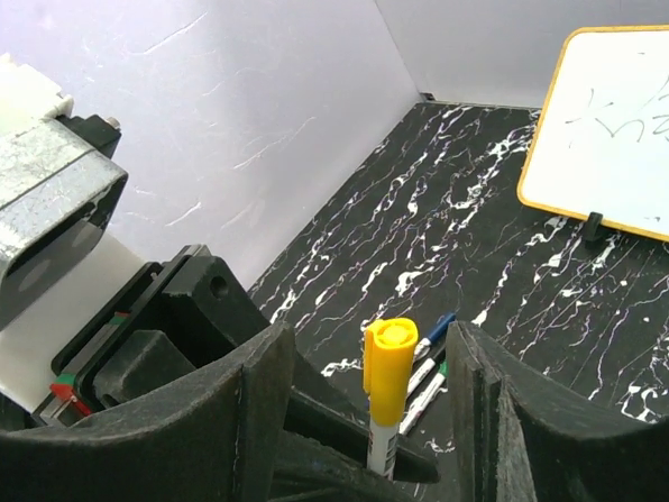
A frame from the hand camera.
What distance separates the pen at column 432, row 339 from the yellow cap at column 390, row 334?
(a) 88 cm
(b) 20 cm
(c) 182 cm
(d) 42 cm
d
